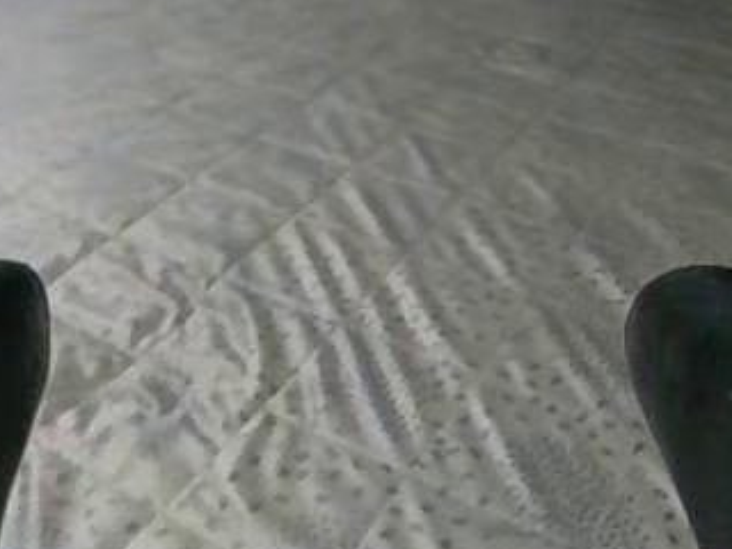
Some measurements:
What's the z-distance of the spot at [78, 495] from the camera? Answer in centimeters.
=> It's roughly 48.6cm from the lens.
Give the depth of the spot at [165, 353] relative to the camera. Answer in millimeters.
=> Around 577mm.
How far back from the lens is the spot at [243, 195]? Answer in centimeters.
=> About 72.5cm from the camera.
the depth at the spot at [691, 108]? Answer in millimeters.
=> Roughly 915mm from the viewpoint.
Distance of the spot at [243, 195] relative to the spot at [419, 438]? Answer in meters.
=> They're about 0.269m apart.
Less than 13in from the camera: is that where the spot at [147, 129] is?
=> no
